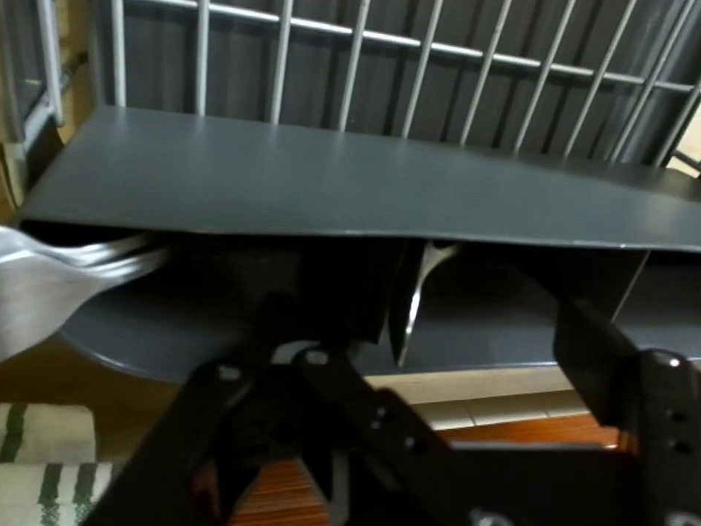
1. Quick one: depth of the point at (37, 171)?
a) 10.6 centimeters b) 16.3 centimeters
b
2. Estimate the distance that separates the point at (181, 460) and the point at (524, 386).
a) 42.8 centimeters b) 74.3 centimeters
a
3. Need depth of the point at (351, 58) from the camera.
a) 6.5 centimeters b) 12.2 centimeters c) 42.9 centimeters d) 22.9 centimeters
d
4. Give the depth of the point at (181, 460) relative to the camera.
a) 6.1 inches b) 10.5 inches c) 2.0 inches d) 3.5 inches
d
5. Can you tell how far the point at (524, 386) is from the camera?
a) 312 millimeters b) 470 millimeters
b
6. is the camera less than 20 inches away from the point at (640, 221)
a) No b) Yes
b
